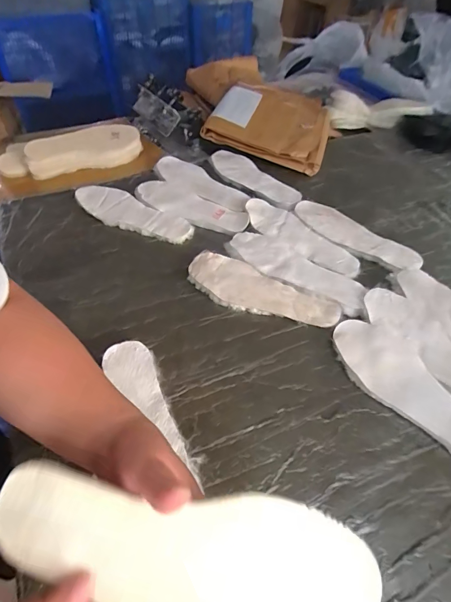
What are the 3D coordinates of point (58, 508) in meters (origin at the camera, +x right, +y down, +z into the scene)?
(-0.108, 0.134, 0.232)

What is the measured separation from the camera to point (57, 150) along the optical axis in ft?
2.86

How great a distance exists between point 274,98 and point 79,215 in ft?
2.15

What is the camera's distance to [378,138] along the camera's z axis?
3.333 ft

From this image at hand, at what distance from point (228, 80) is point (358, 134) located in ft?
1.35

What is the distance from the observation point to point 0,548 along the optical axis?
0.23 metres

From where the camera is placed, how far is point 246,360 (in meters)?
0.51

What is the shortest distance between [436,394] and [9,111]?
1414mm

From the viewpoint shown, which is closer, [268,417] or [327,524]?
[327,524]

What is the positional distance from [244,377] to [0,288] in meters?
0.31

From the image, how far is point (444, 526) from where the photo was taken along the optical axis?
379 mm

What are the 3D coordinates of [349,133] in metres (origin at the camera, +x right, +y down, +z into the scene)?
(0.366, -0.494, 1.059)

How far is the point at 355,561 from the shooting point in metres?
0.23

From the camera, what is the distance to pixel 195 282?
599 mm

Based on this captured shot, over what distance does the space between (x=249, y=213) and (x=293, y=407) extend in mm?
404

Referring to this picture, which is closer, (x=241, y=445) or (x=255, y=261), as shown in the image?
(x=241, y=445)

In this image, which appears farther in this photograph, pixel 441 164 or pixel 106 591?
pixel 441 164

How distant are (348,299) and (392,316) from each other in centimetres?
7.1

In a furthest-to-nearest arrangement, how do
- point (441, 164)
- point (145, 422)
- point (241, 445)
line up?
point (441, 164) → point (241, 445) → point (145, 422)

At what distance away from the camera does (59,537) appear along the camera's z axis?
0.23m

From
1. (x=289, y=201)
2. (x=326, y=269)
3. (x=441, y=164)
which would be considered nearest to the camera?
(x=326, y=269)

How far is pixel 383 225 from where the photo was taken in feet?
2.44

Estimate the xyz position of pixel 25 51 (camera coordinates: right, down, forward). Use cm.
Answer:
(-108.6, -135.4, 194.4)
